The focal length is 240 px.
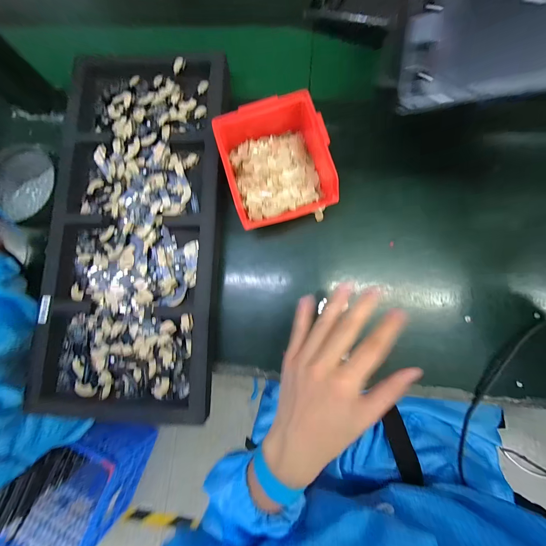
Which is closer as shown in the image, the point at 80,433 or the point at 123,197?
the point at 123,197

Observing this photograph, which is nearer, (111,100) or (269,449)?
(269,449)

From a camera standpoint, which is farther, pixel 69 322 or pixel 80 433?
pixel 80 433

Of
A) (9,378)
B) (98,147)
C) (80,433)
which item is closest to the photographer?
(9,378)

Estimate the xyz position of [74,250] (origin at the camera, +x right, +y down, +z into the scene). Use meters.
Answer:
(-0.267, -0.031, 0.330)

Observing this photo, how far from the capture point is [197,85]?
35.3 centimetres

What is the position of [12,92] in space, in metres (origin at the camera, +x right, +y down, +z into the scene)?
(-0.355, -0.246, 0.334)

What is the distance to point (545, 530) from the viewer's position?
0.675 feet

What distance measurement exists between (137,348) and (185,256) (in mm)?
128

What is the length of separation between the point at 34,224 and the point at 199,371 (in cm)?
32.1

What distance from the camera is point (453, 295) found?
1.020 ft

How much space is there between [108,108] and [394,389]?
0.508m

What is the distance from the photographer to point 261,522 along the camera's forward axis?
0.225 metres

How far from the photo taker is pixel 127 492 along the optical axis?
88.1 cm

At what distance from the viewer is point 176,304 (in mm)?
311

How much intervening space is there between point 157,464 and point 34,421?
0.845 meters

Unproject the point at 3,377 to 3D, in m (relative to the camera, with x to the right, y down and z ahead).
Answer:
(-0.306, 0.119, 0.278)

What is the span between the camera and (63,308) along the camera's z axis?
317 mm

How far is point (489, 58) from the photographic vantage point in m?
0.212

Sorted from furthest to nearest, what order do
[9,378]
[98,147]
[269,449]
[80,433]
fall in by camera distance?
1. [80,433]
2. [98,147]
3. [9,378]
4. [269,449]

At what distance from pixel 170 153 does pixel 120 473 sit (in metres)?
0.967

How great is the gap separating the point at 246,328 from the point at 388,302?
0.186m

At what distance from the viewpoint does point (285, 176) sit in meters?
0.318
